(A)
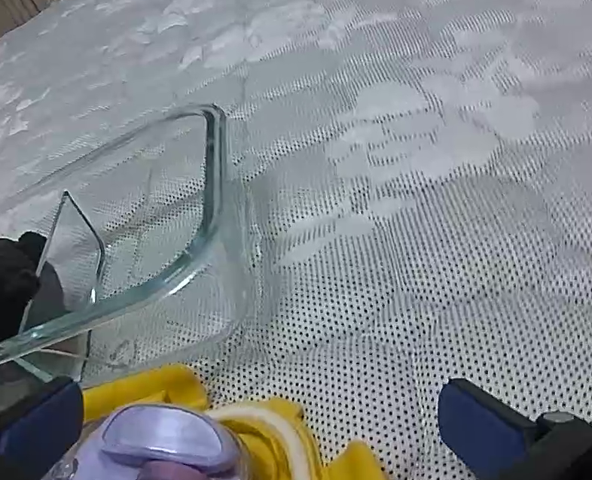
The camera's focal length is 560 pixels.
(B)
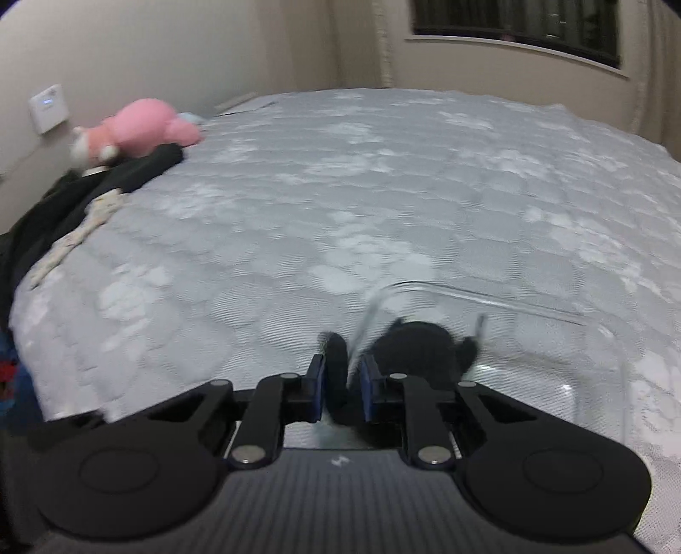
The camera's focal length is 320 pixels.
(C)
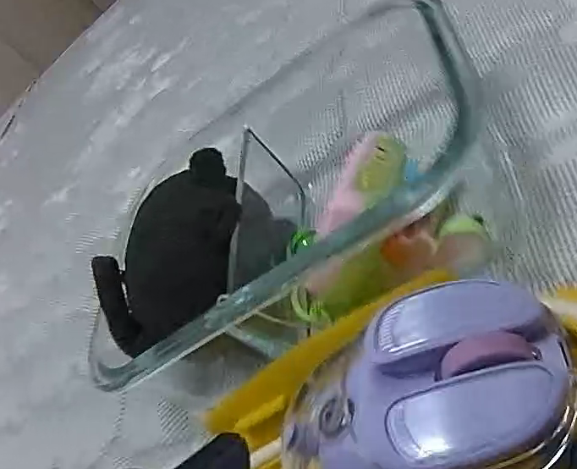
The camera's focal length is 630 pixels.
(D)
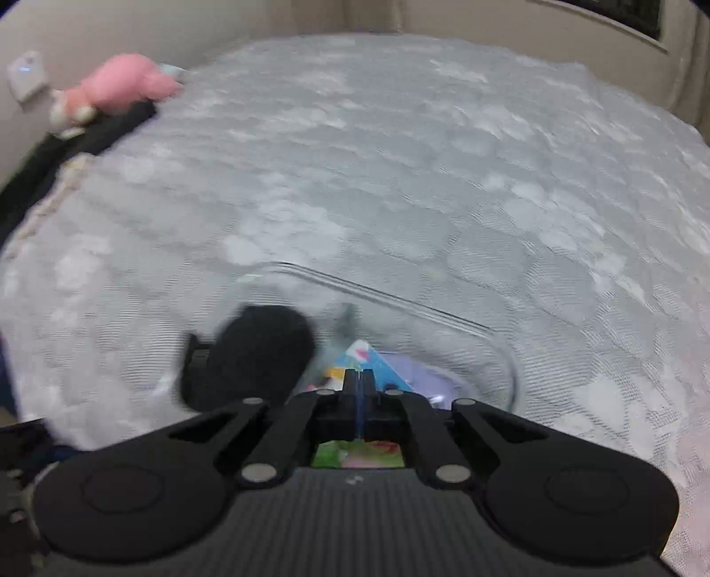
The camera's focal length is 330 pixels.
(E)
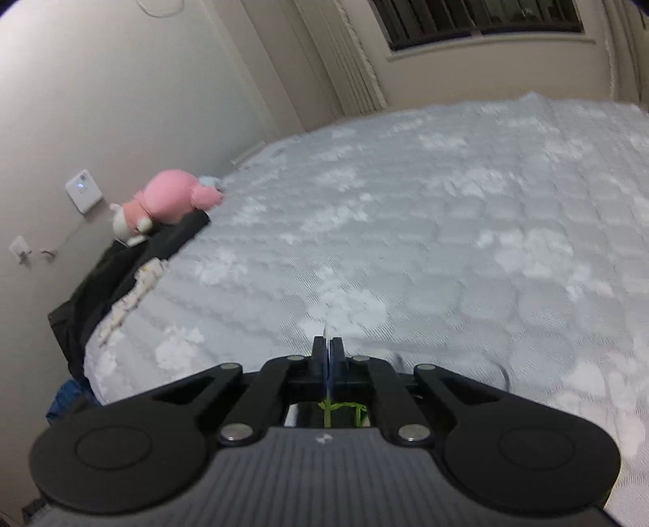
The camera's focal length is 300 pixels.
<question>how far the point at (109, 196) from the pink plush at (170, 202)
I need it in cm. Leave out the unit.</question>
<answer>39.5</answer>
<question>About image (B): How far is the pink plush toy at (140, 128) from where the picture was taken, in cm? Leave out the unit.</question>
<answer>77.2</answer>
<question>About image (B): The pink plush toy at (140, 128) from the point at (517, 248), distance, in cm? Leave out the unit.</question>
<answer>106.8</answer>
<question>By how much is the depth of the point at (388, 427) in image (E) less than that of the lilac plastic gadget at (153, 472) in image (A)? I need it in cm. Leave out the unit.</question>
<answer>9.9</answer>
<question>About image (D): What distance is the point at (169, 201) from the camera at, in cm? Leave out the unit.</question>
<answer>38.2</answer>
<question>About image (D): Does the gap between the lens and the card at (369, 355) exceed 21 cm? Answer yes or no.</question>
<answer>no</answer>
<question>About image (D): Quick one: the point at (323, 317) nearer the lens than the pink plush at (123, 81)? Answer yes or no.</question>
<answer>yes</answer>
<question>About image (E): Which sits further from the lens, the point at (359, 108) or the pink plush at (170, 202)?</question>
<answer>point at (359, 108)</answer>
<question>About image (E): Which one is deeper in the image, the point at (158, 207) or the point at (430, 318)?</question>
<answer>point at (158, 207)</answer>
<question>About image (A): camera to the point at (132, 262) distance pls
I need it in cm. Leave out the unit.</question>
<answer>31.5</answer>
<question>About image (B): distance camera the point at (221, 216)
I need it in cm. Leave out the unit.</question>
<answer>46.4</answer>
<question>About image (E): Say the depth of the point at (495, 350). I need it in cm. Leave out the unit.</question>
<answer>27.4</answer>
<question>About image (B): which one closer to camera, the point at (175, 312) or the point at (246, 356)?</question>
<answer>point at (246, 356)</answer>
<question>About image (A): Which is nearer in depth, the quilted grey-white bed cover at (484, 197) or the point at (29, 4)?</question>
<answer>quilted grey-white bed cover at (484, 197)</answer>
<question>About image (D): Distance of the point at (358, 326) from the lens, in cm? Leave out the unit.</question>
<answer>24.6</answer>
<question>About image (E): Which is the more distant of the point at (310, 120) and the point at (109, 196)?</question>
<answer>point at (310, 120)</answer>
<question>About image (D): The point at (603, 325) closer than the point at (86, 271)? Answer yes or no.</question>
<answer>yes</answer>
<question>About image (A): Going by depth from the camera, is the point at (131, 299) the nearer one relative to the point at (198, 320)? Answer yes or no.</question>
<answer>yes</answer>
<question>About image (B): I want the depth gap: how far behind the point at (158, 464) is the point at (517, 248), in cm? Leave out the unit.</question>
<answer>27.3</answer>
